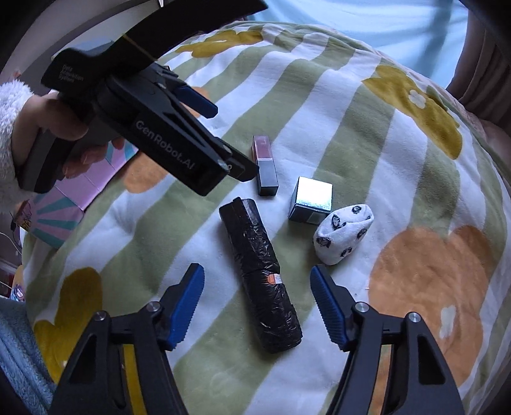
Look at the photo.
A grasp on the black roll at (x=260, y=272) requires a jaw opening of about 3.6 centimeters.
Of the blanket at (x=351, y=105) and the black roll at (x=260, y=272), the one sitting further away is the blanket.
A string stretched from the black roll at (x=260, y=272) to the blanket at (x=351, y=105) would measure 27.4 centimeters.
